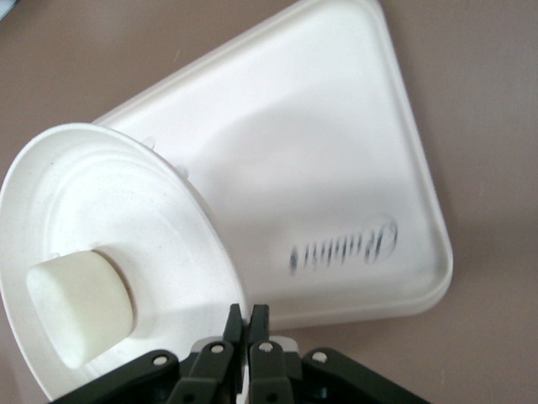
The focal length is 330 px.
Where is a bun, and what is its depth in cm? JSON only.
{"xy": [81, 305], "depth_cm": 19.3}
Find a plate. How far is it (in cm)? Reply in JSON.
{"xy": [101, 209], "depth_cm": 20.4}
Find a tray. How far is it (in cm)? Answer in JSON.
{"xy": [319, 178], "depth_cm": 24.6}
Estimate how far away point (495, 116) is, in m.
0.198
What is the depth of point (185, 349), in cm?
19.7
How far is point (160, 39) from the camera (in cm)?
29.5
